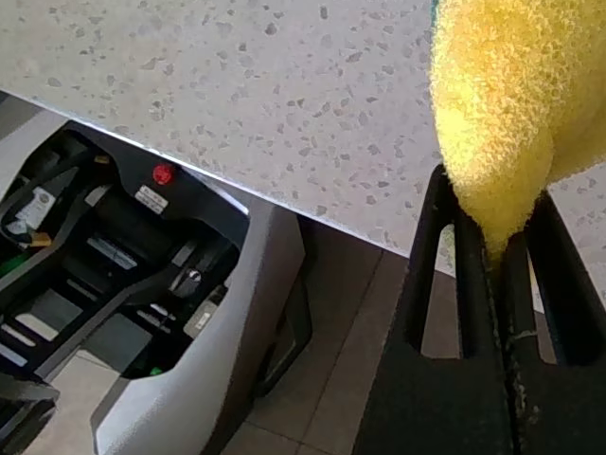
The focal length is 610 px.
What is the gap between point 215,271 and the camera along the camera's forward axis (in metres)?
1.070

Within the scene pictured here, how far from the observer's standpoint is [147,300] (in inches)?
41.06

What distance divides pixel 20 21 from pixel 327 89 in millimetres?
103

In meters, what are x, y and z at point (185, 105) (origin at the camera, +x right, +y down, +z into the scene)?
(-0.038, -0.041, 0.217)

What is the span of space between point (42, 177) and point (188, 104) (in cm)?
86.0

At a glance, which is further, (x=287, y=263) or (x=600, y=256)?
(x=287, y=263)

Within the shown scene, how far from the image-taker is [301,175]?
0.216 meters

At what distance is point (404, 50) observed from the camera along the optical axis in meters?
0.196

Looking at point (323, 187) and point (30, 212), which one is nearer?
point (323, 187)

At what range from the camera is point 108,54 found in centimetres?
21.8

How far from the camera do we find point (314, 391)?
1.252 metres

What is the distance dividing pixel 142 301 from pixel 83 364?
0.659ft

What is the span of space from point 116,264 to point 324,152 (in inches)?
32.92

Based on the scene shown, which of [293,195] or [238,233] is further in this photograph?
[238,233]

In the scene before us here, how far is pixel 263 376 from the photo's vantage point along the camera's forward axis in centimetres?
105.8

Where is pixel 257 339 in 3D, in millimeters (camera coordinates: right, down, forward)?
(-67, 175, 1007)

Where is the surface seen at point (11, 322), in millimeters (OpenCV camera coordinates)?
(-355, 117, 859)

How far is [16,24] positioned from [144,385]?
893mm

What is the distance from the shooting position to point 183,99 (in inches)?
8.54

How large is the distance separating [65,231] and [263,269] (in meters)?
0.291

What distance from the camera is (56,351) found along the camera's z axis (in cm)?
86.5
